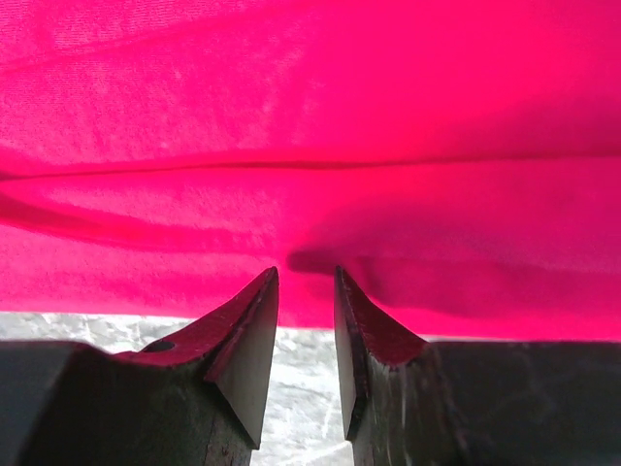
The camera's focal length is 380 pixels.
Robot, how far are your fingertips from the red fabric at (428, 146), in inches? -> 3
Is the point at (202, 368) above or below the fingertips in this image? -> below
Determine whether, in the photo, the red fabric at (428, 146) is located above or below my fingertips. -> above
